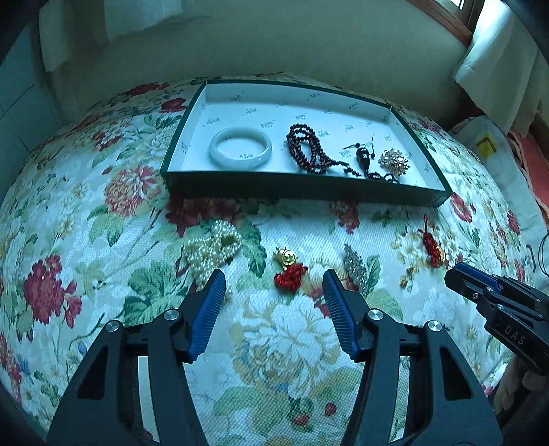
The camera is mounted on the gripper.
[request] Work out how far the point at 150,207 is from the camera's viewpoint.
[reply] 17.4 cm.
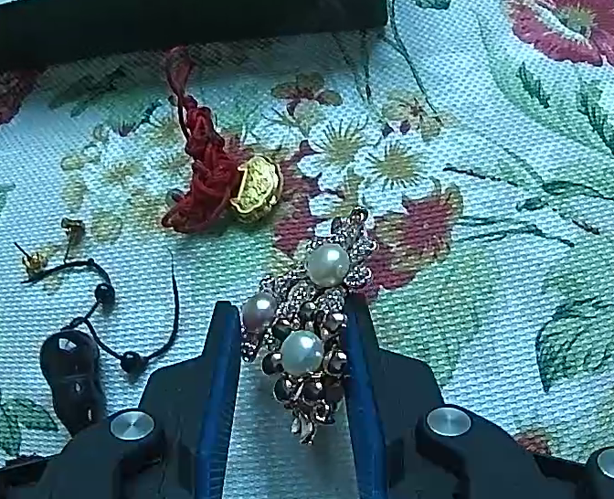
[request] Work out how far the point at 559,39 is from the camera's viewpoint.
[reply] 17.7 cm.
